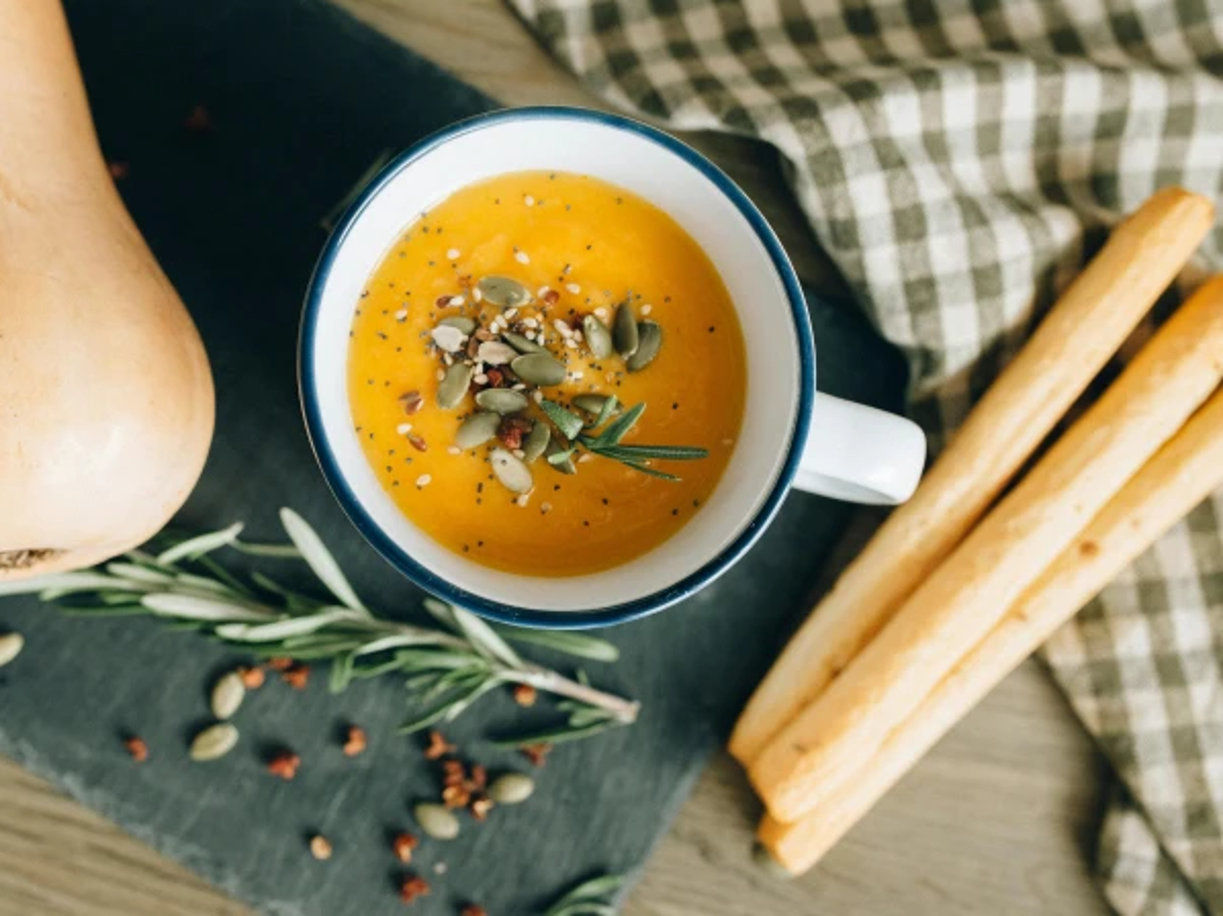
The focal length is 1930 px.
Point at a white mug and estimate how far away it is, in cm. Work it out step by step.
Pixel: (761, 305)
Edge pixels: (332, 244), (909, 495)
Span in pixels = √((909 - 332)² + (495 - 244)²) = 629 px
Actual span ≈ 11.4 cm
Distance = focal length · actual span / span in pixels = 1930 · 11.4 / 629 = 35.0 cm
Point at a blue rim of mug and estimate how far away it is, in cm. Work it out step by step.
Pixel: (422, 569)
Edge pixels: (356, 197), (737, 561)
Span in pixels = √((737 - 356)² + (561 - 197)²) = 527 px
Actual span ≈ 9.3 cm
Distance = focal length · actual span / span in pixels = 1930 · 9.3 / 527 = 34.1 cm
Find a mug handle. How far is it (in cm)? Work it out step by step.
Pixel: (859, 454)
Edge pixels: (806, 442), (921, 467)
Span in pixels = √((921 - 806)² + (467 - 442)²) = 118 px
Actual span ≈ 2.1 cm
Distance = focal length · actual span / span in pixels = 1930 · 2.1 / 118 = 34.3 cm
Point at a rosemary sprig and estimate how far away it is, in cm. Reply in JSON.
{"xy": [311, 626], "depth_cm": 38.1}
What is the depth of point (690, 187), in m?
0.35
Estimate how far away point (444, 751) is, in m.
0.39
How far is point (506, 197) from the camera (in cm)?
36.3
